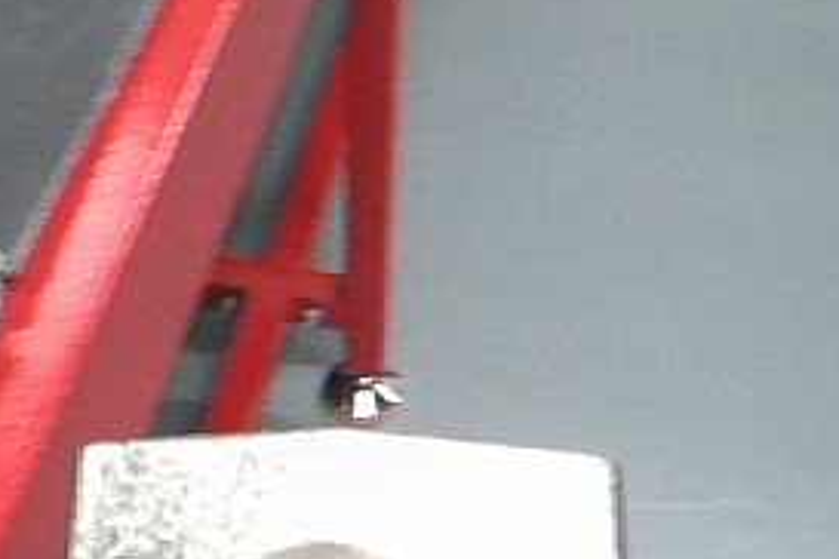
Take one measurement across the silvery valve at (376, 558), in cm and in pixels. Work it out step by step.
Actual size ≈ 6.3 cm
Edge pixels: (72, 558), (619, 558)
Size in pixels = 619 - 72 = 547 px
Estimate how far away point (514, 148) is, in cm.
169.8
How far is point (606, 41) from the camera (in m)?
1.813
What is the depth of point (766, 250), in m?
1.580
